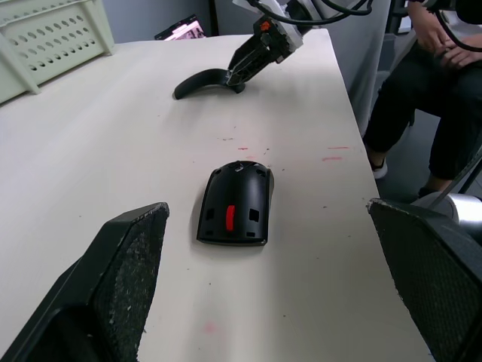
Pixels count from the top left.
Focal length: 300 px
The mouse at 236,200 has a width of 57mm.
